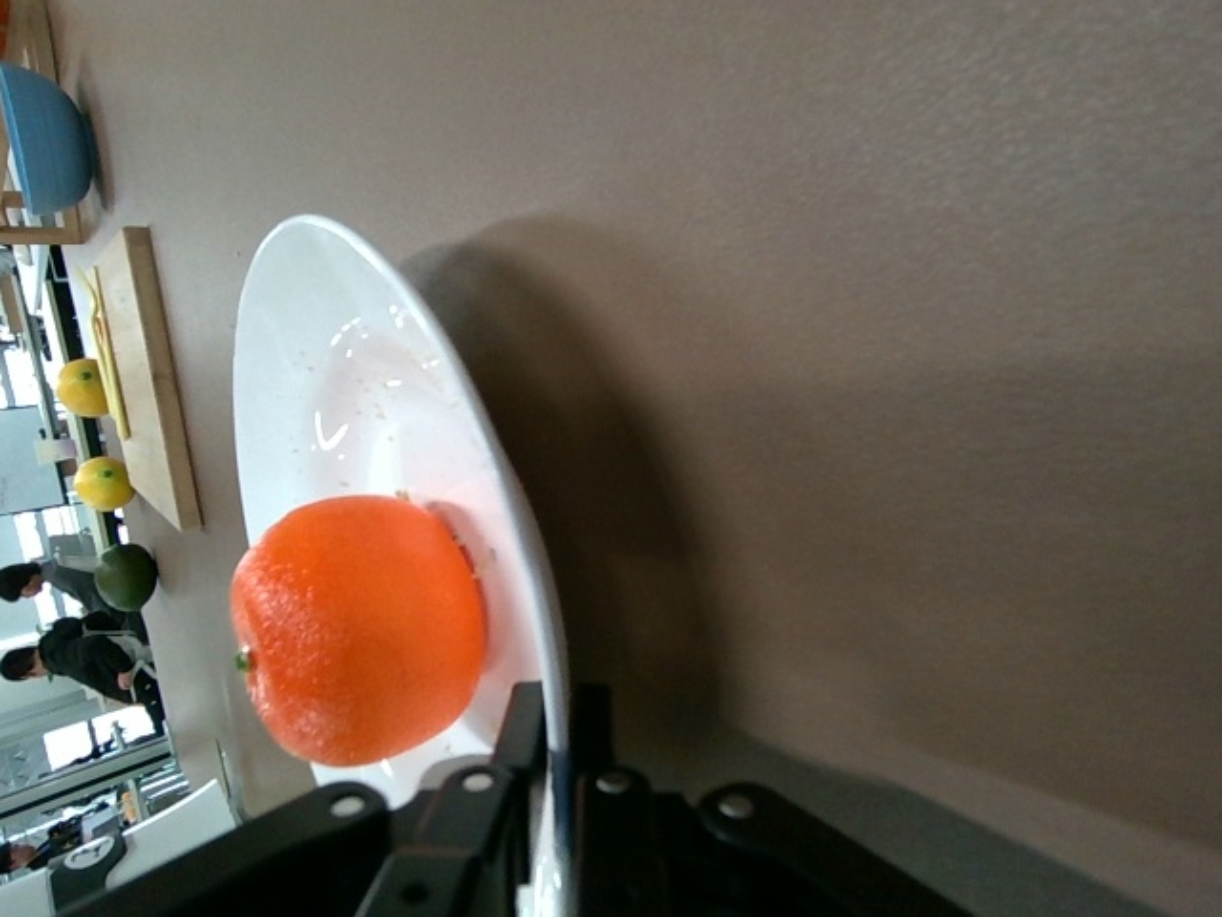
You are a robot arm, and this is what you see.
Query: Suppose I mirror this picture across its vertical axis. Would the plate at [354, 392] then appear on the left or right?
Result: right
Query: Starting at the middle of the photo, does the path to the orange at [354, 597] head away from or towards the right border?
Result: away from
